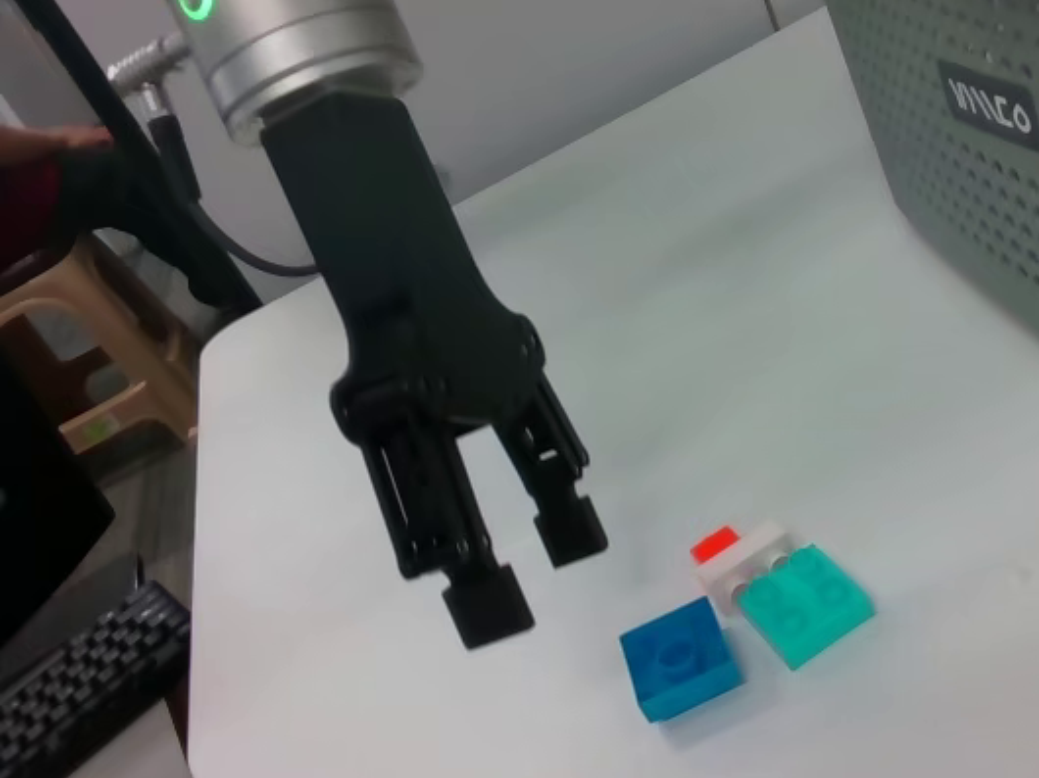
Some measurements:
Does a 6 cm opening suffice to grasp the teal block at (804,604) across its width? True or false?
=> True
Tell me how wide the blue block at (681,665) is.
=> 3.0 cm
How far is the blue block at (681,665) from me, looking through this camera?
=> 36.2 cm
